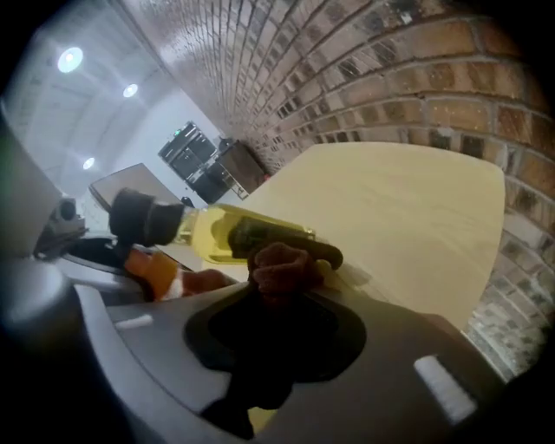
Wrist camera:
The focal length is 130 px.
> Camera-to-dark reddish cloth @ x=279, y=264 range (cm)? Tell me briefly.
Estimated at 9.0 centimeters.
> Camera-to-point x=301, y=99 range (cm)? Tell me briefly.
Estimated at 37.1 centimeters.
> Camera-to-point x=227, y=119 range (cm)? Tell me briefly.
Estimated at 153.9 centimeters.
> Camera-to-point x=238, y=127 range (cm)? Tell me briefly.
Estimated at 140.0 centimeters.
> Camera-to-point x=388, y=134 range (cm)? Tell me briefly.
Estimated at 22.8 centimeters.
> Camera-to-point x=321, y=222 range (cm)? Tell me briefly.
Estimated at 21.3 centimeters.
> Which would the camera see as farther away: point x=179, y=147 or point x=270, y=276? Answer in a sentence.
Point x=179, y=147 is the farther one.
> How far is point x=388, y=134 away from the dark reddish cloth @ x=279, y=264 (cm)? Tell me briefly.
roughly 38.0 centimeters
